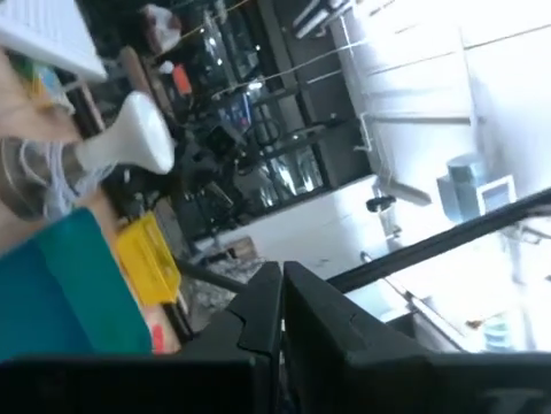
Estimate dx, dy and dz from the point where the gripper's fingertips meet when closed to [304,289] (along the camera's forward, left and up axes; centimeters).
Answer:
(-2.4, -0.4, 0.1)

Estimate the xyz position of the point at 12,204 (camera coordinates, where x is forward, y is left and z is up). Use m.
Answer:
(0.369, 0.276, 0.003)

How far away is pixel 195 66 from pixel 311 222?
2297 mm

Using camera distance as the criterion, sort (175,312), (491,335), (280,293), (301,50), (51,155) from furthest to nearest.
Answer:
(301,50) → (491,335) → (175,312) → (51,155) → (280,293)

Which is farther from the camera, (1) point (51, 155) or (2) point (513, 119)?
(2) point (513, 119)

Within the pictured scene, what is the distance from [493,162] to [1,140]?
11.320ft

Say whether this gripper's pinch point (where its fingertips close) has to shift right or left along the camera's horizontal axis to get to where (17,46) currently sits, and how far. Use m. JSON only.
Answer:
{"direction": "left", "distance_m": 0.158}

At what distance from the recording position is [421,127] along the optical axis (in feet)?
12.847

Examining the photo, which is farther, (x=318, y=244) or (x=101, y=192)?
(x=318, y=244)

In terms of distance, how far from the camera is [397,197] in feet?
15.196

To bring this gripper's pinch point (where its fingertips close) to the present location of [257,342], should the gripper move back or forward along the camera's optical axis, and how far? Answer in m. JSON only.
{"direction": "back", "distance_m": 0.049}

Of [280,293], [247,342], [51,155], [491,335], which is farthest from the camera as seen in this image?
[491,335]

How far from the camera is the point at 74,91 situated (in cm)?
67.8

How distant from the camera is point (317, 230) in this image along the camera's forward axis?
15.462ft

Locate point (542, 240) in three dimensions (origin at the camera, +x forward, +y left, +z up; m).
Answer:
(3.028, -2.086, -0.266)

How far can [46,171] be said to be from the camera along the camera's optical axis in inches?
15.23

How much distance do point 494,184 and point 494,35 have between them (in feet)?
3.616

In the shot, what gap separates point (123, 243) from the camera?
1.992 ft

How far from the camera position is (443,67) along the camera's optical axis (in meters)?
3.339

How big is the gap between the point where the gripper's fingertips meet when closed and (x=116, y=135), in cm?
34.3

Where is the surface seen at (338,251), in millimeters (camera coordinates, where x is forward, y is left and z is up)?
(4762, -783, -559)

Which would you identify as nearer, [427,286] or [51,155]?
[51,155]

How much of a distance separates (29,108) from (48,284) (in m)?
0.264

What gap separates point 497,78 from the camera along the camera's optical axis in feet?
9.378

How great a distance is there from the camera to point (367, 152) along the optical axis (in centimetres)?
473.6

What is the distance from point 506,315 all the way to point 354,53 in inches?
125.44

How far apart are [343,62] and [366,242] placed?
221.6cm
